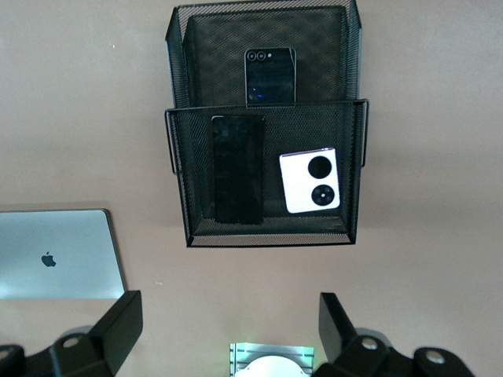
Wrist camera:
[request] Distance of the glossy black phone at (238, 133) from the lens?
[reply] roughly 41.1 centimeters
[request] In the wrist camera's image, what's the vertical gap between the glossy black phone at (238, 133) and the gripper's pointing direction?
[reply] up 10.6 centimeters
